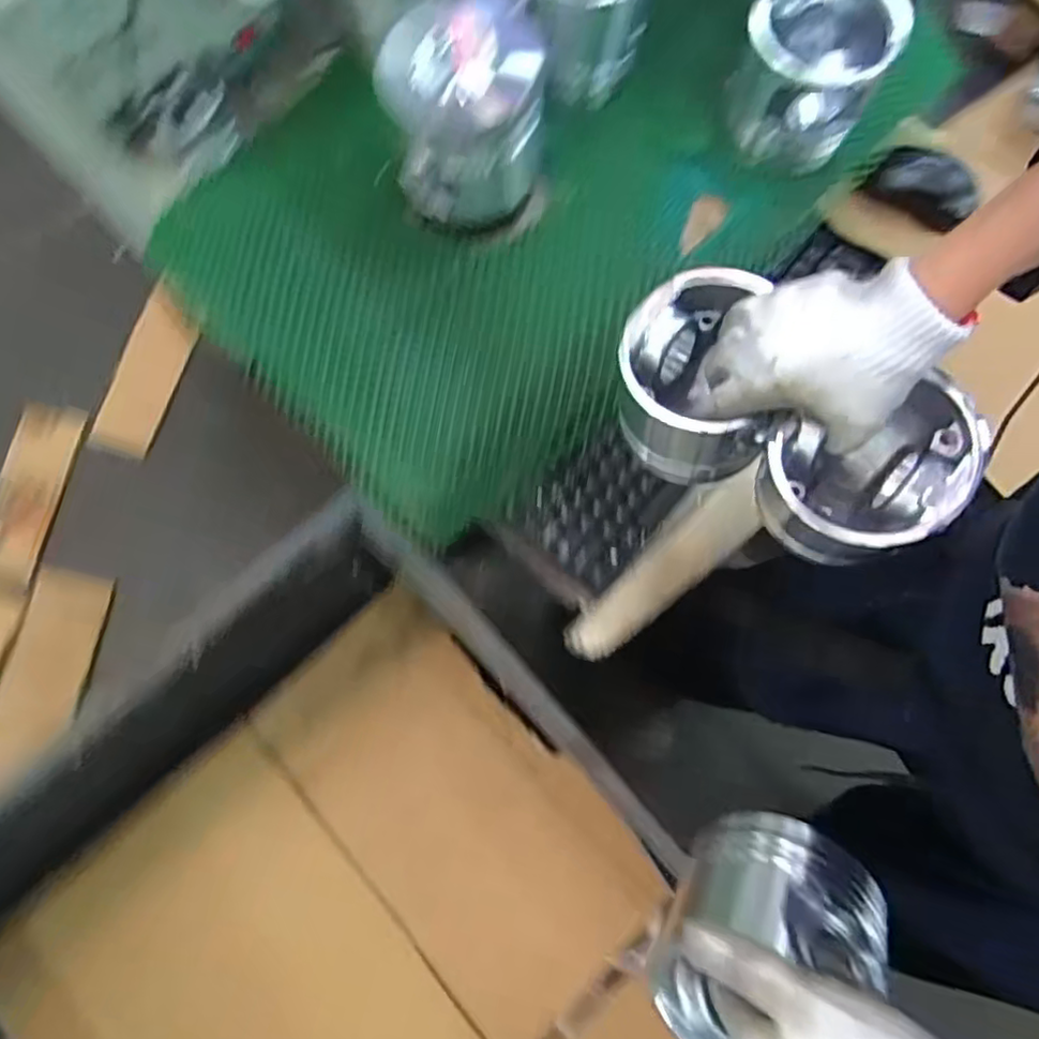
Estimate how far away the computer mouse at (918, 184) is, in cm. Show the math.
Endpoints: (878, 158), (975, 209)
Physical size ≈ 10.4 cm
Size in pixels = √((975 - 878)² + (209 - 158)²) = 110 px
Focal length ≈ 670 px
Depth = focal length · physical size / size in pixels = 670 · 10.4 / 110 = 63.3 cm
